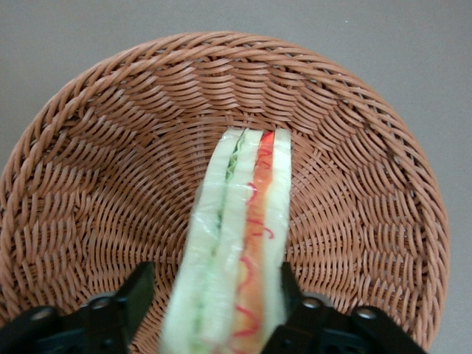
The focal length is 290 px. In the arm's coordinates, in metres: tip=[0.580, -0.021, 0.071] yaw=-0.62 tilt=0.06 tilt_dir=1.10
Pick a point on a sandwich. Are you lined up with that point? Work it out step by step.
Sandwich: at (243, 213)
Spot straight below the gripper: (216, 272)
Offset right in the image ≈ 0.016 m
Offset up in the image ≈ 0.034 m
Image right, in the arm's axes = (cos(yaw), sin(yaw)) = (cos(-0.62), sin(-0.62)) = (0.814, -0.581)
Image up, in the arm's axes = (-sin(yaw), cos(yaw)) = (0.581, 0.814)
Move = offset right * image right + offset up * image up = 0.016 * (0.814, -0.581) + 0.034 * (0.581, 0.814) = (0.033, 0.018) m
Target = tip + move = (0.580, -0.021) + (0.033, 0.018) = (0.613, -0.003) m
Distance to move = sqrt(0.033^2 + 0.018^2) = 0.038 m
Lined up (within 0.02 m)? 0.038 >= 0.02, so no
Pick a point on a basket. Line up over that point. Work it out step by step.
Basket: at (88, 185)
Spot straight below the gripper: (216, 272)
Offset right in the image ≈ -0.099 m
Offset up in the image ≈ 0.045 m
Image right, in the arm's axes = (cos(yaw), sin(yaw)) = (cos(-0.62), sin(-0.62)) = (0.814, -0.581)
Image up, in the arm's axes = (-sin(yaw), cos(yaw)) = (0.581, 0.814)
Move = offset right * image right + offset up * image up = -0.099 * (0.814, -0.581) + 0.045 * (0.581, 0.814) = (-0.054, 0.094) m
Target = tip + move = (0.580, -0.021) + (-0.054, 0.094) = (0.526, 0.073) m
Distance to move = sqrt((-0.054)^2 + 0.094^2) = 0.108 m
Lined up to begin with (within 0.02 m)? 0.108 >= 0.02, so no
